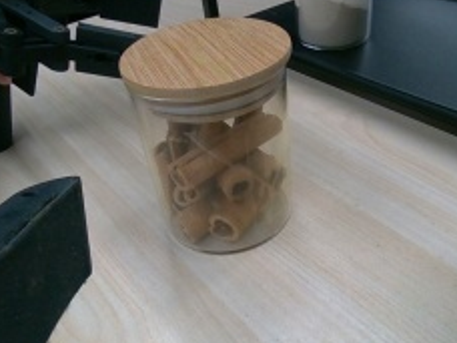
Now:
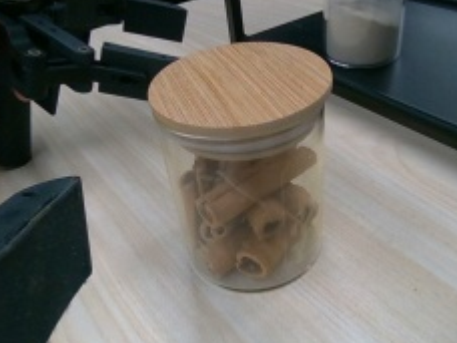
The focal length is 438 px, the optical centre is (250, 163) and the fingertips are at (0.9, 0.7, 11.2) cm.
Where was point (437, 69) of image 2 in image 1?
[406, 49]
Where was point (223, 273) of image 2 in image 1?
[198, 238]
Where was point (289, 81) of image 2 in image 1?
[251, 48]
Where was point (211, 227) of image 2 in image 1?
[183, 191]
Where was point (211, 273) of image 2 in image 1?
[186, 238]
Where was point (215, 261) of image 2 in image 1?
[189, 226]
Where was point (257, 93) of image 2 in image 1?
[221, 59]
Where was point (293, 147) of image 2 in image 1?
[258, 110]
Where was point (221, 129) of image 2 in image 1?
[186, 90]
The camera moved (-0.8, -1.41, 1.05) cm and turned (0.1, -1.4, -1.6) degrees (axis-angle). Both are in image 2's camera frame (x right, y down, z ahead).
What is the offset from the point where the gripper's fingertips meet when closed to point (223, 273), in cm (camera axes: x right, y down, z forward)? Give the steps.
In image 1: (198, 238)
Lens distortion: small
Without the rotation = (198, 238) rotated by (-0.1, 1.4, 1.6) degrees = (207, 237)
Parallax in y = 237 - 273 = -36 px
Pixels from centre = 237 - 163 = 74 px
Depth = (focal length * move down - pixels from centre * move ahead) / parallax = (438 * (-1.41) - 74 * 1.05) / (-36) = (-617.58 - 77.7) / (-36) = -695.28 / (-36) = 19.3 cm
Right of the camera = (x - centre x) * depth / focal length = (223 - 250) * 19.3 / 438 = -1.2 cm
Down from the camera = (y - centre y) * depth / focal length = (273 - 163) * 19.3 / 438 = 4.8 cm
Offset = (right, down, depth) - fingertips = (-1.2, 4.8, 19.3) - (0.9, 0.7, 11.2) = (-2.1, 4.1, 8.1) cm
Between the fingers? no
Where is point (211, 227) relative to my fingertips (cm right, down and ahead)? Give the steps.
In image 1: (183, 191)
Lens distortion: small
Without the rotation = (183, 191) rotated by (-0.1, 1.4, 1.6) degrees = (193, 190)
Parallax in y = 190 - 227 = -37 px
Pixels from centre = 190 - 163 = 27 px
Depth = (focal length * move down - pixels from centre * move ahead) / parallax = (438 * (-1.41) - 27 * 1.05) / (-37) = (-617.58 - 28.35) / (-37) = -645.93 / (-37) = 17.5 cm
Right of the camera = (x - centre x) * depth / focal length = (211 - 250) * 17.5 / 438 = -1.6 cm
Down from the camera = (y - centre y) * depth / focal length = (227 - 163) * 17.5 / 438 = 2.6 cm
Offset = (right, down, depth) - fingertips = (-1.6, 2.6, 17.5) - (0.9, 0.7, 11.2) = (-2.5, 1.9, 6.3) cm
Between the fingers? no
